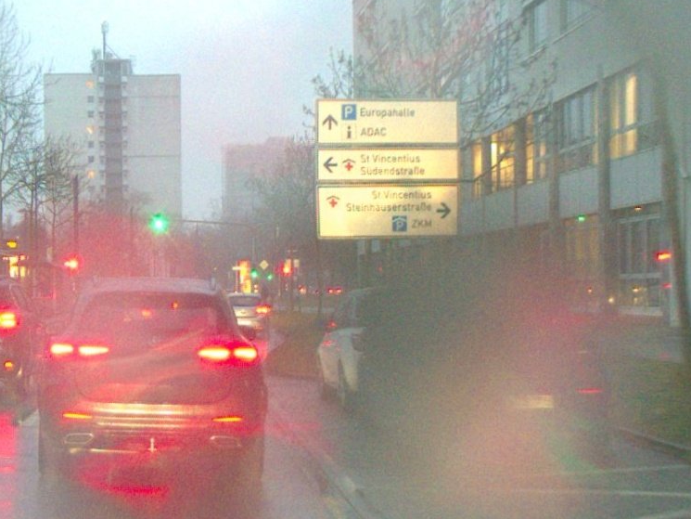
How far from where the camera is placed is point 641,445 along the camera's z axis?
41.9 ft

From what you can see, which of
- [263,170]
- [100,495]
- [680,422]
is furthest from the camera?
[263,170]

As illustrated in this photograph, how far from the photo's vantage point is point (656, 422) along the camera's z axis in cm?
1465

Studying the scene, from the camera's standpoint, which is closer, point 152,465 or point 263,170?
point 152,465

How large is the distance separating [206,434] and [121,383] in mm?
734

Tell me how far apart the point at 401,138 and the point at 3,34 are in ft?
55.8

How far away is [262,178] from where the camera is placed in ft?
93.8

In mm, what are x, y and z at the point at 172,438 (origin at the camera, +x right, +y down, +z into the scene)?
(-1298, 1283, 11206)

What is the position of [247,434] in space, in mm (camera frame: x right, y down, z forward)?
(-740, 1264, 11303)

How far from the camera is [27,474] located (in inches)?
430

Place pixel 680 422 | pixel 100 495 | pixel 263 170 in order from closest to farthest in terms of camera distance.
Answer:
pixel 100 495, pixel 680 422, pixel 263 170

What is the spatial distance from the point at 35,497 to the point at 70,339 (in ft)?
3.80

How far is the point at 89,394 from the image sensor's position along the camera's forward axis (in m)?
11.2

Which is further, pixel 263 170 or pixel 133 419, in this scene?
pixel 263 170

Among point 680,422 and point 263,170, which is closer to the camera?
point 680,422

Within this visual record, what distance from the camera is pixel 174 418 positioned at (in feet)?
36.8

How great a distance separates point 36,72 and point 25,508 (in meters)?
32.1

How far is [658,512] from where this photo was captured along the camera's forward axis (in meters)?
10.2

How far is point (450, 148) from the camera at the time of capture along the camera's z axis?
28.8 meters

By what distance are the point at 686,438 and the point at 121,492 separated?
17.0ft

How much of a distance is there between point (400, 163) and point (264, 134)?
8.60 ft

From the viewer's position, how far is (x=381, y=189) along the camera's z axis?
28706mm

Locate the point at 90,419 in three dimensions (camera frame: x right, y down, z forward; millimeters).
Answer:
(-1908, 1140, 11097)
